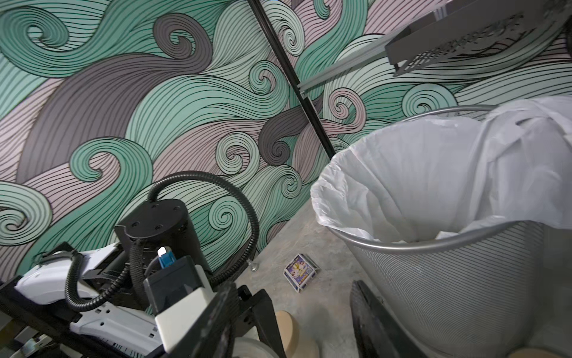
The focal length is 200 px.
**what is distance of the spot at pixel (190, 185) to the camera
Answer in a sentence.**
It's 71.0 cm away.

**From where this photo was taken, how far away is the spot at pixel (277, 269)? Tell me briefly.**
Around 67.0 cm.

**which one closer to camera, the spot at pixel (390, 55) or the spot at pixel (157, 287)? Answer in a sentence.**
The spot at pixel (157, 287) is closest.

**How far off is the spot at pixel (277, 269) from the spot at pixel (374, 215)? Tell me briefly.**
Roughly 40.5 cm in a straight line.

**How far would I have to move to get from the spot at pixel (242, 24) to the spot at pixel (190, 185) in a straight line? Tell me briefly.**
Roughly 58.9 cm in a straight line.

